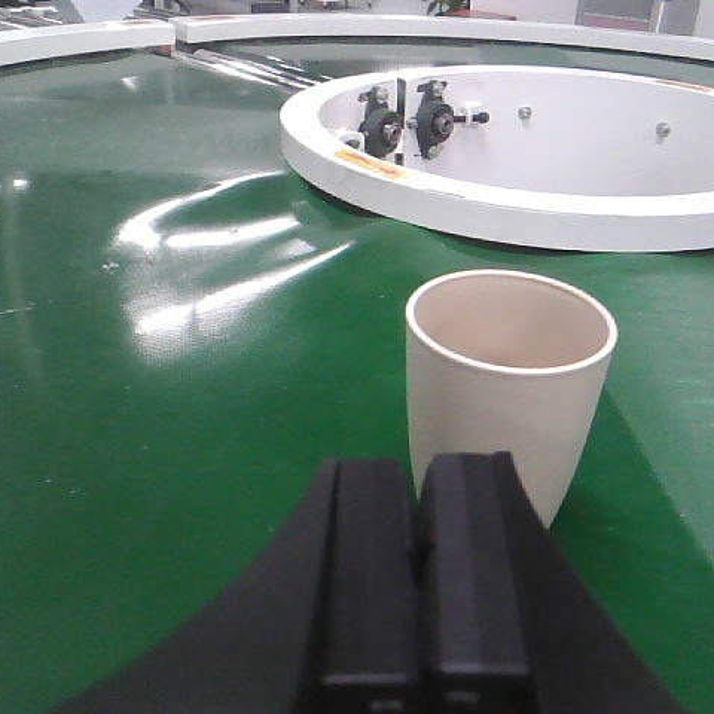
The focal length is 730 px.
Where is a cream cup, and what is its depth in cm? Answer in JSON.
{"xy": [507, 384], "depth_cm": 24.5}
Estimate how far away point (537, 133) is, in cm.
108.9
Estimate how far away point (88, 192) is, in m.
0.64
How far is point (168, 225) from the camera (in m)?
0.59
